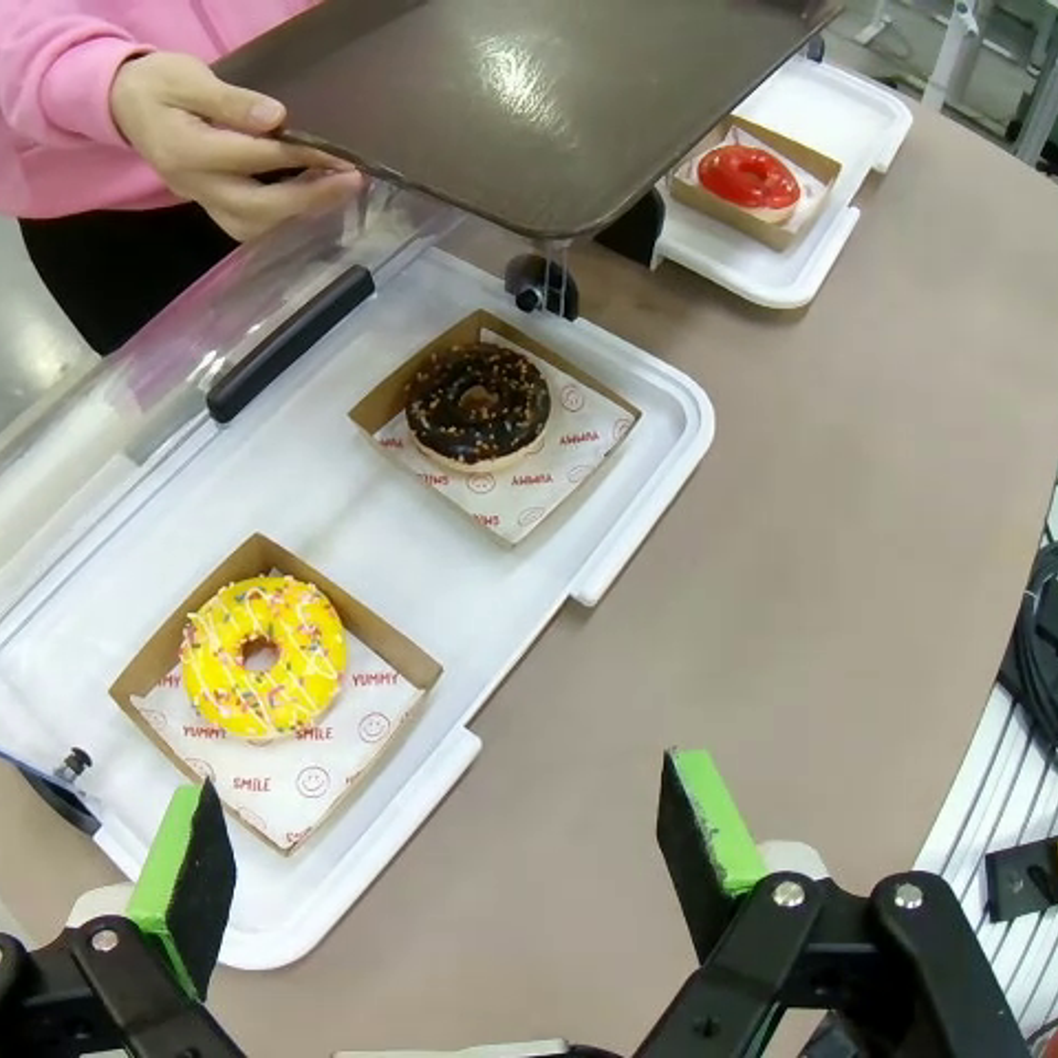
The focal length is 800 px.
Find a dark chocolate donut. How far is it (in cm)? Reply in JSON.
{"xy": [477, 397], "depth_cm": 50.6}
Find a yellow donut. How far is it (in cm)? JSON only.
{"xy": [285, 616], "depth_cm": 43.3}
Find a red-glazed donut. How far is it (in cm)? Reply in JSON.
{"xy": [746, 177], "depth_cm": 59.7}
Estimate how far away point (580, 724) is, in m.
0.43
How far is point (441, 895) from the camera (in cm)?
39.4
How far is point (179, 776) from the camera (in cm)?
42.5
